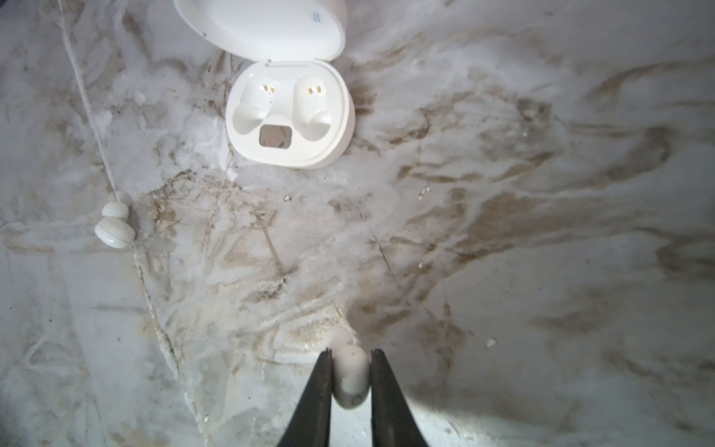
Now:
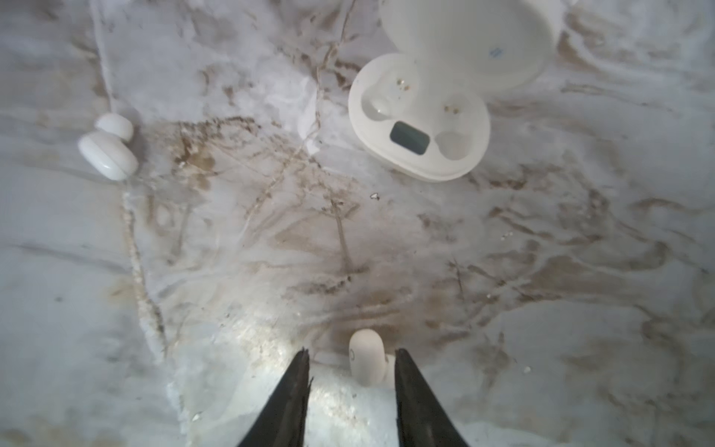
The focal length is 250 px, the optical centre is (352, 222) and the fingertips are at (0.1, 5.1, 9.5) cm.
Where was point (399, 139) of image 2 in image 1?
[269, 141]
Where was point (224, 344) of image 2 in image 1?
[210, 356]
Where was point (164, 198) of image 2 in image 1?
[154, 251]
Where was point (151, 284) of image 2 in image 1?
[160, 318]
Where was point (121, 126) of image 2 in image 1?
[118, 209]
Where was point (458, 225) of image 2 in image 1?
[369, 198]
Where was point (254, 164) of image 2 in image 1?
[198, 204]
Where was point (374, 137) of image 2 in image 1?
[251, 148]
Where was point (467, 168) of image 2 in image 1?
[333, 142]
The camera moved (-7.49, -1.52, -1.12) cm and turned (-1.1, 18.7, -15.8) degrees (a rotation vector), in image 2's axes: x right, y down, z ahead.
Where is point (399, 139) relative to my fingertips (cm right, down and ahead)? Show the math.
Match in image 1: (269, 141)
Lens distortion: small
Without the rotation = (269, 141) rotated by (1.1, -18.7, 15.8) degrees = (197, 86)
Shift in x = 197 - 399 = -202 px
Pixels from centre = 197 - 352 = -155 px
Depth = (focal length × move right - pixels from centre × move ahead) / shift = (250 × (-7.49) - (-155) × (-1.12)) / (-202) = (-1872.5 - 173.6) / (-202) = -2046.1 / (-202) = 10.1 cm
Right of the camera ≈ 1.9 cm
Down from the camera ≈ -3.1 cm
Offset = (right, down, depth) - fingertips = (1.9, -3.1, 10.1) - (0.1, 5.1, 9.5) = (1.8, -8.2, 0.6) cm
Between the fingers? no
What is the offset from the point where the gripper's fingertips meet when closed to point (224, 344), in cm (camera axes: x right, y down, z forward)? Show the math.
Match in image 1: (210, 356)
Lens distortion: small
Without the rotation = (210, 356) rotated by (1.1, -18.7, 15.8) degrees = (28, 323)
Shift in x = 28 - 224 = -196 px
Pixels from centre = 28 - 352 = -324 px
Depth = (focal length × move right - pixels from centre × move ahead) / shift = (250 × (-7.49) - (-324) × (-1.12)) / (-196) = (-1872.5 - 362.88) / (-196) = -2235.38 / (-196) = 11.4 cm
Right of the camera ≈ -5.8 cm
Down from the camera ≈ 5.2 cm
Offset = (right, down, depth) - fingertips = (-5.8, 5.2, 11.4) - (0.1, 5.1, 9.5) = (-5.9, 0.1, 1.9) cm
Between the fingers? no
